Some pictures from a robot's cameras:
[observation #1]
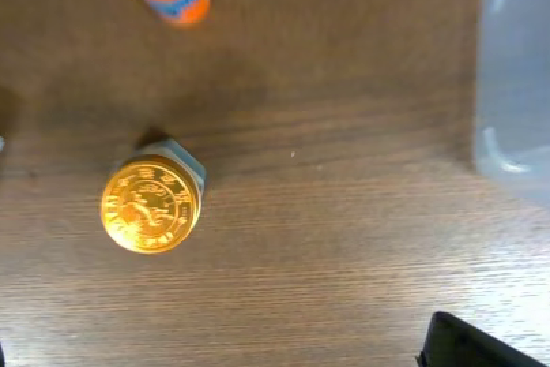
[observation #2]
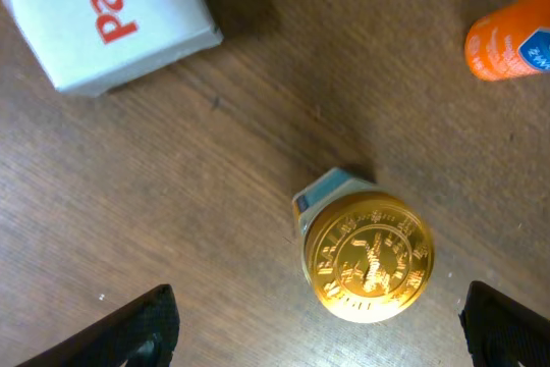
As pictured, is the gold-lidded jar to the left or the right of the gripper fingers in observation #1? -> left
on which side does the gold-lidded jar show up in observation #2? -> right
